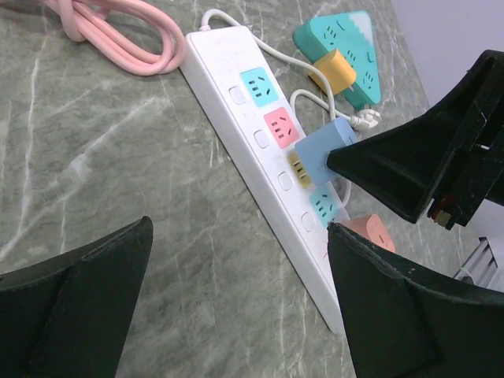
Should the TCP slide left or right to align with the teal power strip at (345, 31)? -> right
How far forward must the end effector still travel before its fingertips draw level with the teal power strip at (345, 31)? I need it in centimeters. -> roughly 33.4 centimeters
